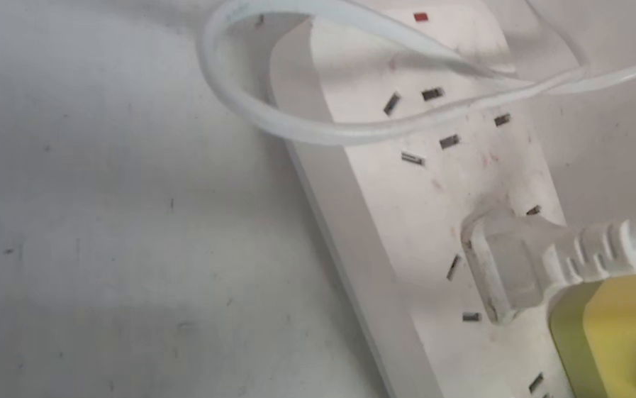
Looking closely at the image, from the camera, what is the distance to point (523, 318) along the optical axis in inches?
5.59

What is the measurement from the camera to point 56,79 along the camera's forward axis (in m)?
0.13

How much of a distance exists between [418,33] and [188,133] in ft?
0.22

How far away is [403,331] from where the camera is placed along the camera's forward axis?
131mm

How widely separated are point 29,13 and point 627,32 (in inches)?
11.17

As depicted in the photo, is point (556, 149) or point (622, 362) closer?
point (622, 362)

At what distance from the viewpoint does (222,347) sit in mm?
140

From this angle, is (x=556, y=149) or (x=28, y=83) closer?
(x=28, y=83)

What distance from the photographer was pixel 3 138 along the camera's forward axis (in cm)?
12.6

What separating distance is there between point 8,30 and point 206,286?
0.07 m

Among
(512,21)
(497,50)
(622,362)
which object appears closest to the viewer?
(622,362)

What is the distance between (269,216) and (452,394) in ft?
0.23

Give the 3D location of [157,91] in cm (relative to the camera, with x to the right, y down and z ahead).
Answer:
(-3.9, -2.6, 13.9)

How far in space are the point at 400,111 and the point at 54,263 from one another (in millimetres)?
87

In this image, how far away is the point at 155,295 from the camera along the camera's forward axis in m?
0.14

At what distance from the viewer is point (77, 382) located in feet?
0.42

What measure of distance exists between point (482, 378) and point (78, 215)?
110mm

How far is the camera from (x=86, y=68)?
0.13 metres

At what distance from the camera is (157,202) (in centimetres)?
13.7

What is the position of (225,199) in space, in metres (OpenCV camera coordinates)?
(-0.023, 0.000, 0.144)

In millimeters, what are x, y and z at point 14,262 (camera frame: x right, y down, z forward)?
(-61, 12, 125)

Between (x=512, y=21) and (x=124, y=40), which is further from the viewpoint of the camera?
(x=512, y=21)

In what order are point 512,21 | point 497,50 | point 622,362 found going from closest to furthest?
point 622,362
point 497,50
point 512,21
